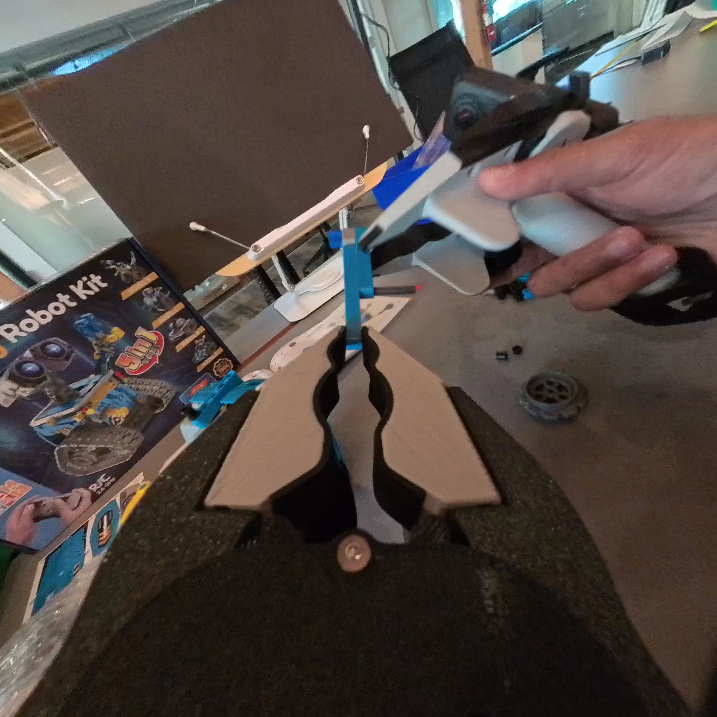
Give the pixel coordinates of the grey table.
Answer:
(582, 504)

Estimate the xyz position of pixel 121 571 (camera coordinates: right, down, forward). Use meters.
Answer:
(-0.041, 0.037, 0.052)

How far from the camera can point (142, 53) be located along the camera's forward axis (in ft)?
1.285

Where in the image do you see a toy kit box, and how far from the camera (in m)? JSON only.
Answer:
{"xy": [97, 369], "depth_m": 0.359}

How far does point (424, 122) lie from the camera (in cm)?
138.5

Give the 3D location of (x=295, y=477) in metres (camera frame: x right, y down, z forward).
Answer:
(-0.014, 0.027, 0.068)

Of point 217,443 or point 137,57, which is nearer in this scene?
point 217,443

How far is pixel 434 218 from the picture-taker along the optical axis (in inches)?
6.20

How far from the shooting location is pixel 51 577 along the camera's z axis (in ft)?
1.031

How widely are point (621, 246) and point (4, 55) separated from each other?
4.152 meters

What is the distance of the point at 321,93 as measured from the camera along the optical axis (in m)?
0.450

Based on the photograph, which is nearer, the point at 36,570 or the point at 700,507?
the point at 700,507

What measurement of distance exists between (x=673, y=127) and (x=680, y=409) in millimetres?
147

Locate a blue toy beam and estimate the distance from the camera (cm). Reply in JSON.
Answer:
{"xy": [356, 279], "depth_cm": 16.0}

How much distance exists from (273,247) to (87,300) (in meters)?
0.230

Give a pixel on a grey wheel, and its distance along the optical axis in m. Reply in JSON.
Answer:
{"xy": [552, 396], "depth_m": 0.205}

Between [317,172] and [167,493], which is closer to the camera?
[167,493]

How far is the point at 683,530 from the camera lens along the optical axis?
0.140 m

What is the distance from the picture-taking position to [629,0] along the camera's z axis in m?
3.749

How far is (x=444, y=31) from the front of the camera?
1.355 metres

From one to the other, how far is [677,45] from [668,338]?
3.485 feet
